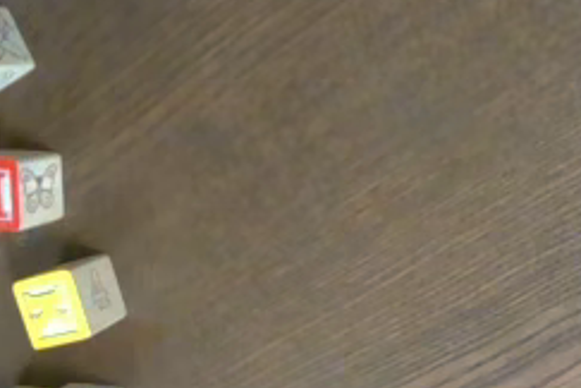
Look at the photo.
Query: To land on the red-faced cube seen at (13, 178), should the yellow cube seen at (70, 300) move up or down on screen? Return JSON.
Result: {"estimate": "up"}
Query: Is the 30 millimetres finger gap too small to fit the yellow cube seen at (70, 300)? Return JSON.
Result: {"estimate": true}
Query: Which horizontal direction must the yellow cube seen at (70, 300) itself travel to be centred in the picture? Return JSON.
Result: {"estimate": "right"}
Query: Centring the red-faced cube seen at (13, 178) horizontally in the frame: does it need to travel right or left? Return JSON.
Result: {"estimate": "right"}
